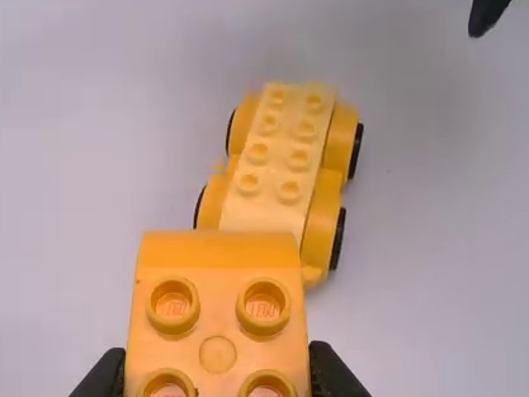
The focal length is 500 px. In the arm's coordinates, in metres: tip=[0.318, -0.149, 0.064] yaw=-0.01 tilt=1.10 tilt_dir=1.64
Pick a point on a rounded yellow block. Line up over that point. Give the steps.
Rounded yellow block: pixel (217, 357)
Going straight down, the gripper lands at: (217, 374)
Gap right in the image ≈ 0.001 m
Gap up in the image ≈ 0.000 m
Image right, in the arm's axes = (cos(yaw), sin(yaw)) = (cos(-0.01), sin(-0.01)) = (1.000, -0.010)
Image up, in the arm's axes = (-sin(yaw), cos(yaw)) = (0.010, 1.000)
Move = gap right × image right + gap up × image up = 0.001 × (1.000, -0.010) + 0.000 × (0.010, 1.000) = (0.001, 0.000) m
New position = tip + move = (0.318, -0.149) + (0.001, 0.000) = (0.319, -0.149) m
Distance to move = √(0.001² + 0.000²) = 0.001 m
Lined up to begin with (within 0.02 m)? 0.001 < 0.02, so yes
